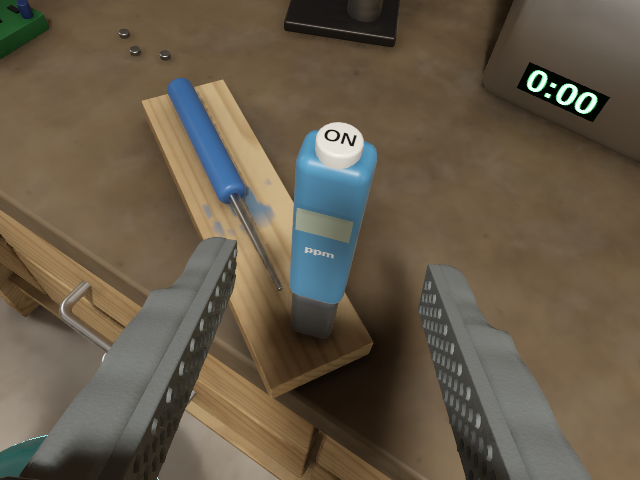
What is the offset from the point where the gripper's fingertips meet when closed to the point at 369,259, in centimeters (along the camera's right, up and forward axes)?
(3.3, -0.3, 21.8)

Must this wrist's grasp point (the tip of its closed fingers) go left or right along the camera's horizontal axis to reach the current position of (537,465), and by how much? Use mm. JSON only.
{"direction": "right", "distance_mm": 33}

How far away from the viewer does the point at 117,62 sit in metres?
0.480

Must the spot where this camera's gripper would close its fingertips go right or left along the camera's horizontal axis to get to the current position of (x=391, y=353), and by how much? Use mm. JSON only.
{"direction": "right", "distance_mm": 44}

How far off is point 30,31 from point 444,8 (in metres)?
0.406

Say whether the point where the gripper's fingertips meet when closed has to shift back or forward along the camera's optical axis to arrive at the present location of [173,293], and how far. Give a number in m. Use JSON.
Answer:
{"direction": "back", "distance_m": 0.041}

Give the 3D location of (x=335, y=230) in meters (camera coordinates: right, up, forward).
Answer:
(0.007, 0.004, 0.224)

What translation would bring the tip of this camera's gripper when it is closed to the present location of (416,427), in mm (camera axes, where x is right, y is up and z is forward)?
(56, -103, 156)

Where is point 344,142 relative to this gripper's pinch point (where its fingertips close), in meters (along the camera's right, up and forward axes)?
(0.006, 0.047, 0.026)

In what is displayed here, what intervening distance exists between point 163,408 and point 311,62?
45.0 cm

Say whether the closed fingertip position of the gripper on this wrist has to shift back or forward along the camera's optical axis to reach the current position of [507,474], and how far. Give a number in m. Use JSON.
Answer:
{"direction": "back", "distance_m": 0.081}

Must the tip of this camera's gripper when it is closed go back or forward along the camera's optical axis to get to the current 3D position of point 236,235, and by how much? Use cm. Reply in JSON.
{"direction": "forward", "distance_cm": 19.8}

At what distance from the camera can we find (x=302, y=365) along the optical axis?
1.046 ft

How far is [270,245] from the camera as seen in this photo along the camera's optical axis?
363 millimetres

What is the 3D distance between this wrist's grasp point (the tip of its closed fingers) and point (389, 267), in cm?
22.1

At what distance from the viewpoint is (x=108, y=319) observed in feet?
1.772

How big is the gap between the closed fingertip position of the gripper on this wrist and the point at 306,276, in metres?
0.097

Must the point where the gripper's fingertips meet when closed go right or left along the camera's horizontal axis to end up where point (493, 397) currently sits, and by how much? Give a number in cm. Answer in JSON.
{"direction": "right", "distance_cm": 3.1}

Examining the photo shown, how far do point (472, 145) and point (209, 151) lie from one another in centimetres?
22.5

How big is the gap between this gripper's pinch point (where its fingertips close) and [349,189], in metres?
0.045
